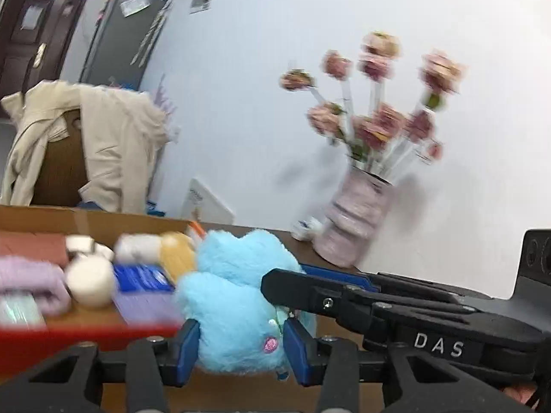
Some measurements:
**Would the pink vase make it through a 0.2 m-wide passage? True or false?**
True.

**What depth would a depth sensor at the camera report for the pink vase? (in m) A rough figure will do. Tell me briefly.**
Its depth is about 0.71 m.

